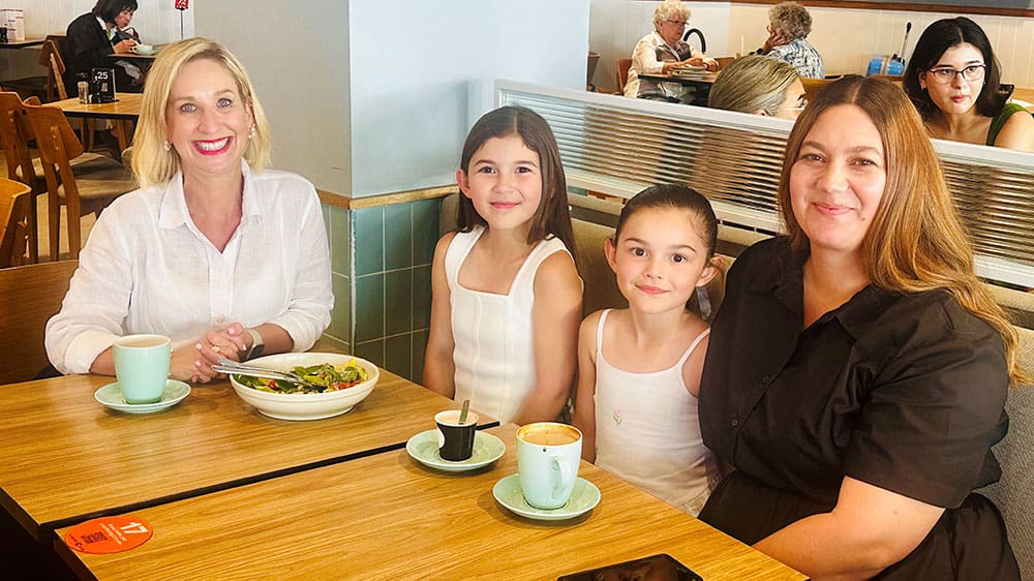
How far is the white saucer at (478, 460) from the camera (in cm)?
167.8
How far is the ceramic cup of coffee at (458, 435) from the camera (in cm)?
162.9
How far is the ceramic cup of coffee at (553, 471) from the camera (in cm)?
146.1
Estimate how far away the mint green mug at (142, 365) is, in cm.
181.1
